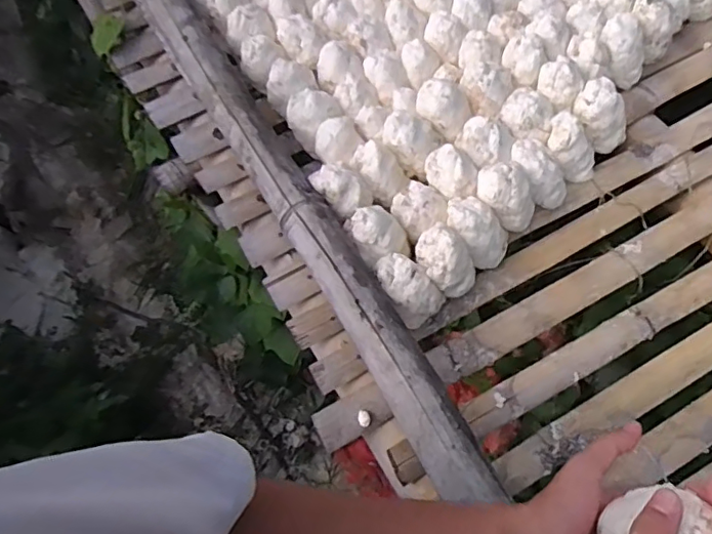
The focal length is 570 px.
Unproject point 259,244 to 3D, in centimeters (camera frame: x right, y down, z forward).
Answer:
(-12.4, -2.9, 76.2)

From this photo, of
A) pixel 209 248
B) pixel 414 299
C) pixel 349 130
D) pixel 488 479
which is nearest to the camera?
pixel 488 479

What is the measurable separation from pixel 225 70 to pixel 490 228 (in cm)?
39.9

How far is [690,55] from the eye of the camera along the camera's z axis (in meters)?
0.841

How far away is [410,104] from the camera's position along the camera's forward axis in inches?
30.38

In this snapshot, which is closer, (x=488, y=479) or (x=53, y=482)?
(x=53, y=482)

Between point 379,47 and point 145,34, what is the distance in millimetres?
372

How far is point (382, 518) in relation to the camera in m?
0.395

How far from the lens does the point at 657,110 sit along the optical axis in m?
0.813

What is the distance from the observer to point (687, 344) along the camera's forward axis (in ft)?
2.185

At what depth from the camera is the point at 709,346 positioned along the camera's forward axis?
0.660m

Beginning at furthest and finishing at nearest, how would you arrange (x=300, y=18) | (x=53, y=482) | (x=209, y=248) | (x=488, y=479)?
(x=209, y=248)
(x=300, y=18)
(x=488, y=479)
(x=53, y=482)

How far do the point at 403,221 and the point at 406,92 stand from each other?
19.9 cm

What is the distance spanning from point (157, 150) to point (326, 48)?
1.130 feet

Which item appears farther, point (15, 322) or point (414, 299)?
point (15, 322)

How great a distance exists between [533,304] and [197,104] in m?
0.562

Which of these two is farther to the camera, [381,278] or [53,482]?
[381,278]

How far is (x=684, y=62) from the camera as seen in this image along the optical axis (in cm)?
83.8

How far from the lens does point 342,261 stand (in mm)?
641

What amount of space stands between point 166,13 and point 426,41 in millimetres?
353

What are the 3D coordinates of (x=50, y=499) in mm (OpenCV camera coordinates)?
(-113, 87, 222)

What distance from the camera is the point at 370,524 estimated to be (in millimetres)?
392

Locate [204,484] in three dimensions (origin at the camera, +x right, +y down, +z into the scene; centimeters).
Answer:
(-8.2, 11.9, 31.6)
